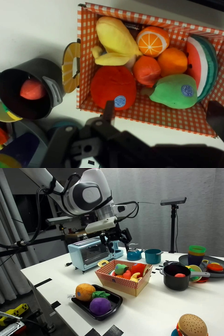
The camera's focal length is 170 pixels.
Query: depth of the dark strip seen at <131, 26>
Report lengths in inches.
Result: About 12.0in
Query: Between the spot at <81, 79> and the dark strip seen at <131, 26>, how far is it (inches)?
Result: About 5.1in
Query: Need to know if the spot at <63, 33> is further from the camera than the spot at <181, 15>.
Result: Yes
